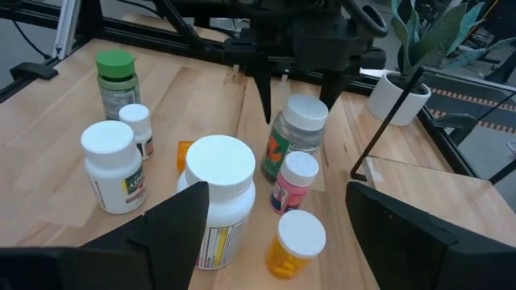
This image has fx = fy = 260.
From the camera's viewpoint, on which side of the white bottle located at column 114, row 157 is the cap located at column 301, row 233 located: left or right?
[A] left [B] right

[B]

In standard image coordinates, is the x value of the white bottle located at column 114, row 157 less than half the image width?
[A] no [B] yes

[B]

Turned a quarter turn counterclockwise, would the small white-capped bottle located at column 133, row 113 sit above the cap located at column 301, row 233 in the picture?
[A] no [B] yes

[A]

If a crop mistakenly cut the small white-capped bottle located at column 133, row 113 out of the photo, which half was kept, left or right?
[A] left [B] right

[B]

